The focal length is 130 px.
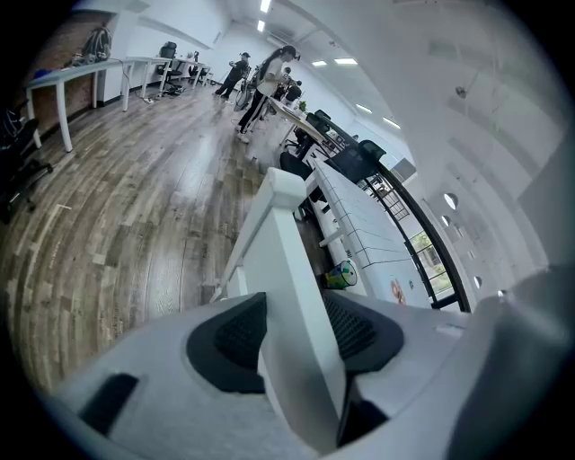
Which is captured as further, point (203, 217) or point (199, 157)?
point (199, 157)

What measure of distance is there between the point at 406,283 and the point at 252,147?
2.464 meters

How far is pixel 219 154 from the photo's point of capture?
1445mm

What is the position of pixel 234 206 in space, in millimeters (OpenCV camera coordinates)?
(-516, -201, 1163)

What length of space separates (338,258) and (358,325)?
4.965 ft

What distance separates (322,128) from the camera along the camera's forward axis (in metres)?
2.223

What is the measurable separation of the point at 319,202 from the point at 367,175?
0.824m

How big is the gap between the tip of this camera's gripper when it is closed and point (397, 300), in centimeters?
44.2

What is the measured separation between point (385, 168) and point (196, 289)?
72.40 inches

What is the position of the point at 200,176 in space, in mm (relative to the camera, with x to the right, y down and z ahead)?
(-861, -496, 1111)

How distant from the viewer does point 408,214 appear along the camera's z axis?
17.437 ft

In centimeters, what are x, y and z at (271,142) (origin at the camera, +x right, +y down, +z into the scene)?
(-41.9, -184.1, 260.9)

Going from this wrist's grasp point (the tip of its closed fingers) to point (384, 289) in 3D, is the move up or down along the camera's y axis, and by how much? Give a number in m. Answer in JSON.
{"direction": "down", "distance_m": 0.124}

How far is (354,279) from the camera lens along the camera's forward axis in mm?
1123

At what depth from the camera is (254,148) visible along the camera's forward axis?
6.597 feet

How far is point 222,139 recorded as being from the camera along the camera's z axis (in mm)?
1654

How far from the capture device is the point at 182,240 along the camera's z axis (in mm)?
762

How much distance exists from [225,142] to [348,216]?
6.692 ft

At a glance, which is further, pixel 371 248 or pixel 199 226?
pixel 199 226

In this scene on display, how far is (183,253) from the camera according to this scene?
28.53 inches

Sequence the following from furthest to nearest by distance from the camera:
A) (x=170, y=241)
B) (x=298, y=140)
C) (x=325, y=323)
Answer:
(x=298, y=140), (x=170, y=241), (x=325, y=323)

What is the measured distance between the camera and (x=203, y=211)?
0.959m

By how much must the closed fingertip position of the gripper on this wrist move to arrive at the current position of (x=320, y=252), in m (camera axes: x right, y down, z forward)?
(0.310, 0.206, 1.360)

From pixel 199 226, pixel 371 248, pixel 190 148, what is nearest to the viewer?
pixel 371 248

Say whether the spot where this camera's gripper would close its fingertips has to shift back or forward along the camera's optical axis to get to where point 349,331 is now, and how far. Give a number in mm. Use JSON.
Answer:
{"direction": "back", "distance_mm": 44}

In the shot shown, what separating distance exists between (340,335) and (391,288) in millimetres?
418

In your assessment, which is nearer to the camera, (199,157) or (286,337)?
(286,337)
